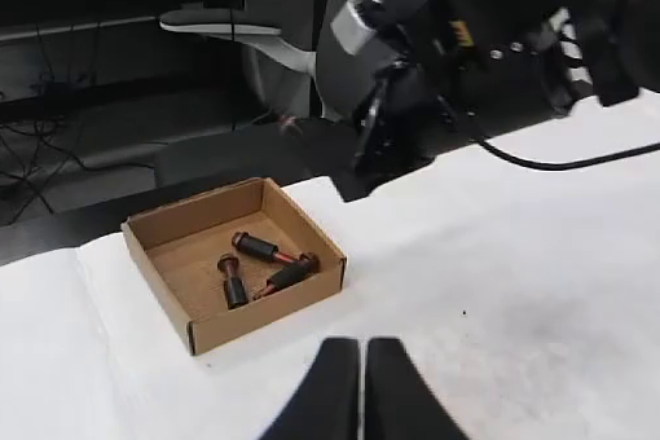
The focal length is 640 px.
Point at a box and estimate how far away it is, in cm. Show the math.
Pixel: (264, 312)
Edges: (154, 291), (312, 219)
Apparent size = sqrt((312 - 154)^2 + (291 - 219)^2) = 174 px
True size: about 15.9 cm
Distance = focal length * true size / apparent size = 640 * 15.9 / 174 = 58.5 cm
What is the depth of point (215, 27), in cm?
132.5
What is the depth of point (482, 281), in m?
0.623
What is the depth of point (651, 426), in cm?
50.2
